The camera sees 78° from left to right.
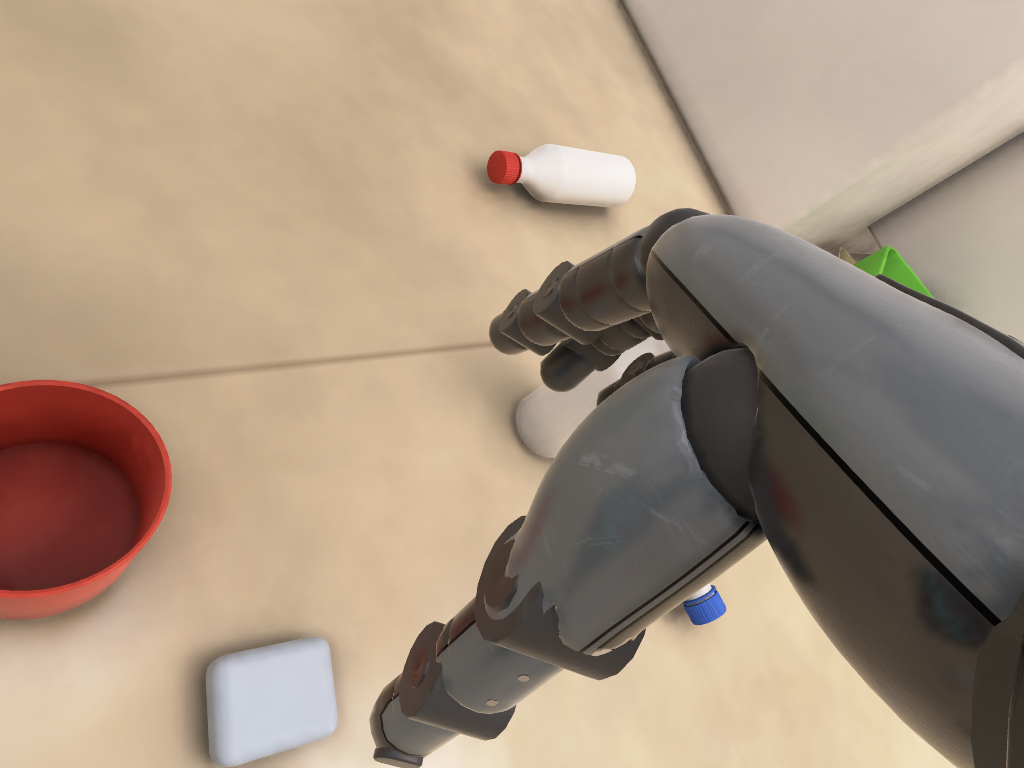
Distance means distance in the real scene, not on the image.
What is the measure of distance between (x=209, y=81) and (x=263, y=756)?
0.458 metres

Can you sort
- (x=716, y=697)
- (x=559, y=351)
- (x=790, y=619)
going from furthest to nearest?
(x=790, y=619) → (x=716, y=697) → (x=559, y=351)

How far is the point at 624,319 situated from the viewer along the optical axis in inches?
6.21

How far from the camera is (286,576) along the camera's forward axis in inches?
14.31

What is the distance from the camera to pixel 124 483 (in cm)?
32.8

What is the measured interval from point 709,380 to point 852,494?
0.027 m

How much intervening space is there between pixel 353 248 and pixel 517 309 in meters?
0.333

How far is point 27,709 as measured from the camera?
0.279 m

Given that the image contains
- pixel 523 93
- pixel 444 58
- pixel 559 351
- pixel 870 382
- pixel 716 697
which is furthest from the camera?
pixel 523 93

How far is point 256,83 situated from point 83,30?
0.115m

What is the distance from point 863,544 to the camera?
2.39 inches

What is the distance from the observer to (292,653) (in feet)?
1.069

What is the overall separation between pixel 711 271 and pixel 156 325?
0.372 metres

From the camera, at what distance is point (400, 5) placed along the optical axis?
66.4cm

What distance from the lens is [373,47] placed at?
609 millimetres

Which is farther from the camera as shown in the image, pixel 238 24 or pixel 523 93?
pixel 523 93

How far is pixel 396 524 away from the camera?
41.6cm

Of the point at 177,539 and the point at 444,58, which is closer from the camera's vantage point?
the point at 177,539

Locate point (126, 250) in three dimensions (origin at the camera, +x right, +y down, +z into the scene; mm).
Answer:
(-237, -82, 389)

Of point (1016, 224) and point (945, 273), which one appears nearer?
point (1016, 224)

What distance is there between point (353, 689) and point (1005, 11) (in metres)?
0.875

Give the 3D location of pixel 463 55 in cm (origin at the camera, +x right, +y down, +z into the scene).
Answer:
(-5.3, -36.0, 69.3)

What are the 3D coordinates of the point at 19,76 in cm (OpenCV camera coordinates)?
(-30.9, -19.3, 39.6)
